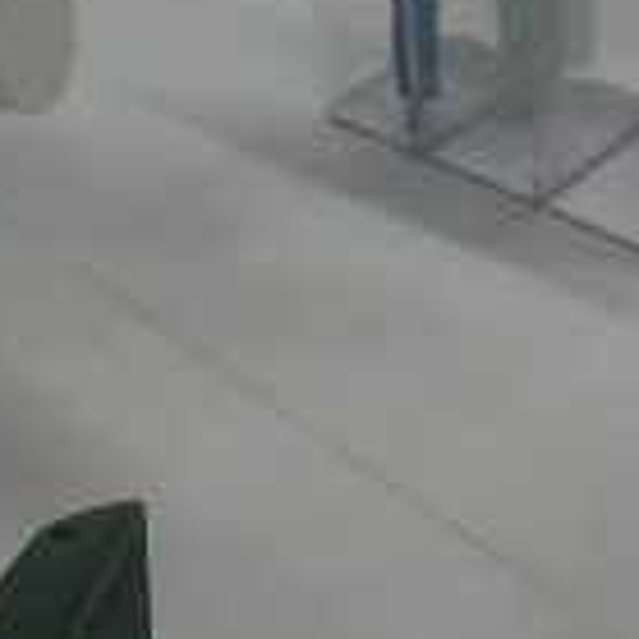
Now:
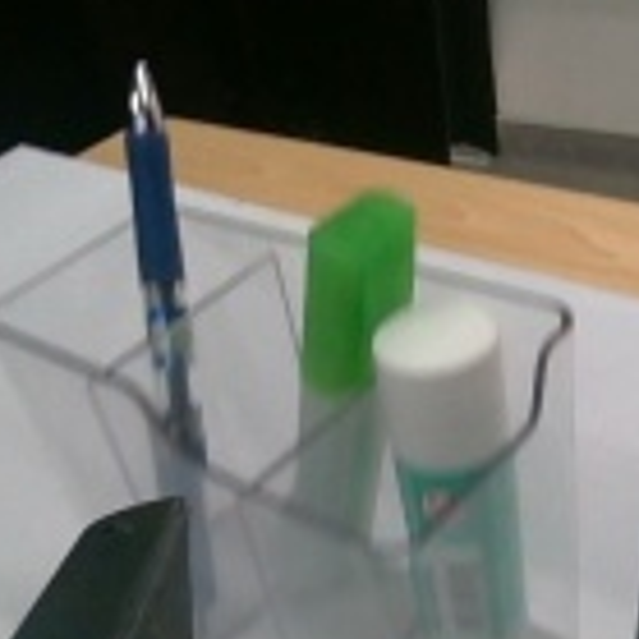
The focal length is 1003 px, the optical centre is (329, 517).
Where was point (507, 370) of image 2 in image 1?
out of view
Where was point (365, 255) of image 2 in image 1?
out of view
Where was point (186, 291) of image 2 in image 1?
out of view
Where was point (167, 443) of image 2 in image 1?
out of view
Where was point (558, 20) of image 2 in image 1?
out of view
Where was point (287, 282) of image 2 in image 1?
out of view
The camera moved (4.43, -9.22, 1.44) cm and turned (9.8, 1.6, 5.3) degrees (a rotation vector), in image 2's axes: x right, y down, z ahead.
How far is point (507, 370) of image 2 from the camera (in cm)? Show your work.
Match in image 1: out of view, so can't triangulate
Depth ≈ 20.6 cm
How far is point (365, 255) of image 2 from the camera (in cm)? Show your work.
Match in image 1: out of view, so can't triangulate
Depth ≈ 21.3 cm
